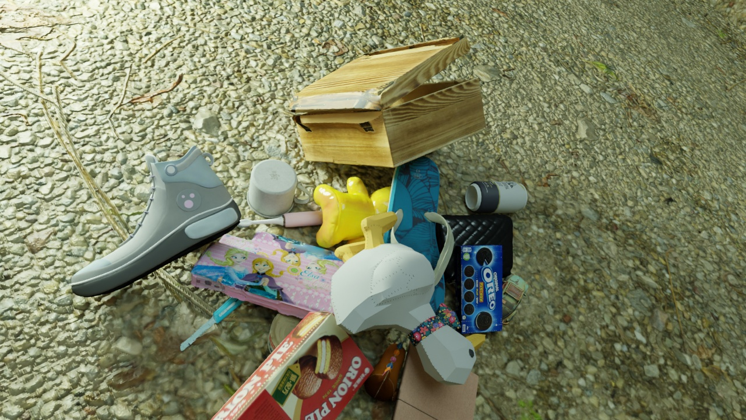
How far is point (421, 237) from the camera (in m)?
0.86
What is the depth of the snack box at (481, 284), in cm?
92.1
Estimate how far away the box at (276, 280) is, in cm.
85.4
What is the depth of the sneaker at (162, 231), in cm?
78.8
